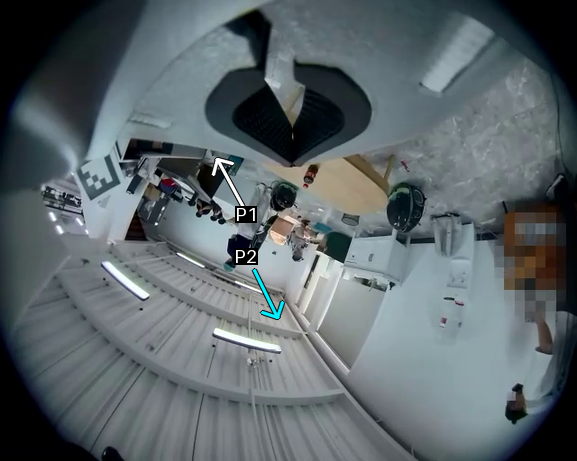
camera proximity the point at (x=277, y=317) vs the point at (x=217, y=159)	point at (x=217, y=159)
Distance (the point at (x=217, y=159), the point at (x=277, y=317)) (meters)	4.64
